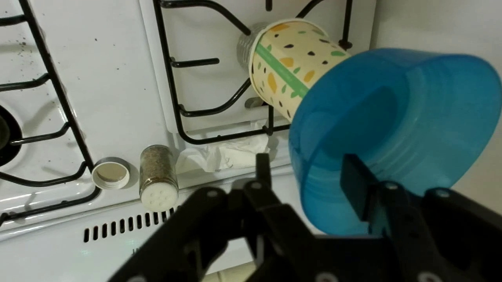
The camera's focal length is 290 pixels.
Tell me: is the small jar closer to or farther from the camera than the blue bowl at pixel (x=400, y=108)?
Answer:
farther
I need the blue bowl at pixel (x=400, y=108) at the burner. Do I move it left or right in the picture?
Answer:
left
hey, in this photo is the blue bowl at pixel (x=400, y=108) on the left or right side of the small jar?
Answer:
right
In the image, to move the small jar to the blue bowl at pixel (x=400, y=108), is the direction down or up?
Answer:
up
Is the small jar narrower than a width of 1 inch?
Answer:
no
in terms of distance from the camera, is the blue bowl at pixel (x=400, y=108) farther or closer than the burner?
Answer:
closer
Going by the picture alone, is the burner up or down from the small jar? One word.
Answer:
up
